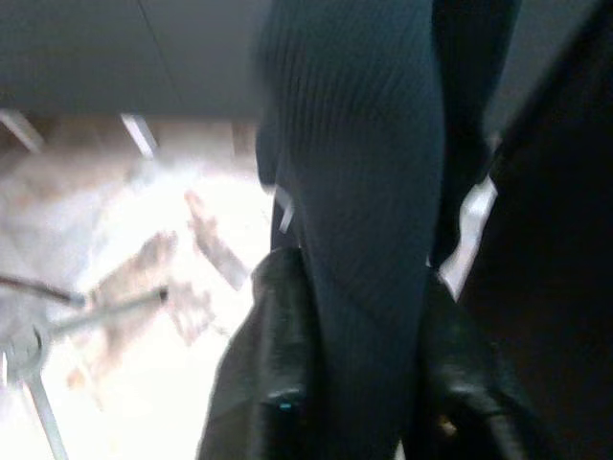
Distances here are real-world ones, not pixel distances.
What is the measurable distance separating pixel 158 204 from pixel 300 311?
1.031 meters

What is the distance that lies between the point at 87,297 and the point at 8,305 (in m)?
0.182

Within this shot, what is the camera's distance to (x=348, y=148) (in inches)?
2.30

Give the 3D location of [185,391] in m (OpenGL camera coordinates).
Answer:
(-0.239, -0.306, -0.742)

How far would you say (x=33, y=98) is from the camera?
0.909 m

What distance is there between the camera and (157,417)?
72.0 cm

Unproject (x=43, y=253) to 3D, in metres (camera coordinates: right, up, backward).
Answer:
(-0.654, -0.053, -0.948)

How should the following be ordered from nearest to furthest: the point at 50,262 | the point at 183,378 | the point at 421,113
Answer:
the point at 421,113
the point at 183,378
the point at 50,262

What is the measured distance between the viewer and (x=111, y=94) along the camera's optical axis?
0.858m

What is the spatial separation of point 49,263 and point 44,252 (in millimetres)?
40

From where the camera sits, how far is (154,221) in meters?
0.978

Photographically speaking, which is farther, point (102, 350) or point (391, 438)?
point (102, 350)

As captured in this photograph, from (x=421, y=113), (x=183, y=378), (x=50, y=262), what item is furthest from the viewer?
(x=50, y=262)

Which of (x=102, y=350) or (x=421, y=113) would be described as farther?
(x=102, y=350)

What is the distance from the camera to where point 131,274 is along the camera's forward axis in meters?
0.896

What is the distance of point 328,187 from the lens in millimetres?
60

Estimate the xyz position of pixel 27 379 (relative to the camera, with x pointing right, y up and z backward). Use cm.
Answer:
(-36.6, -19.0, -50.2)

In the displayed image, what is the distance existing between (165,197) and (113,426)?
54.5cm

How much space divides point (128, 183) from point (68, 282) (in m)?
0.306

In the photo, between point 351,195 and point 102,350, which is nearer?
point 351,195

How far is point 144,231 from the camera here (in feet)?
3.164

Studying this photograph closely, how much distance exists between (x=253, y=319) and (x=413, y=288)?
2.7 cm

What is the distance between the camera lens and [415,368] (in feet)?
0.196
